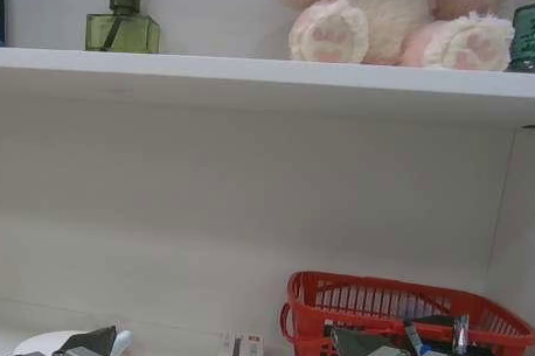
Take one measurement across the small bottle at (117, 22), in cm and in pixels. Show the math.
Actual size ≈ 9.8 cm
Edge pixels: (86, 21), (157, 24)
Size in the image = √((157 - 86)² + (24 - 21)²) = 71 px
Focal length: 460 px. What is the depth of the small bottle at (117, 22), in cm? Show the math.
Distance from the camera = focal length × actual size / size in the image = 460 × 9.8 / 71 = 63.5 cm
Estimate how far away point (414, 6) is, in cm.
46.2
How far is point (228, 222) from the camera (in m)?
0.658
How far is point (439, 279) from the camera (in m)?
0.613
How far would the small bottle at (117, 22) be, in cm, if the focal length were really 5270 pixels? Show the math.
Distance from the camera = focal length × actual size / size in the image = 5270 × 9.8 / 71 = 727.4 cm
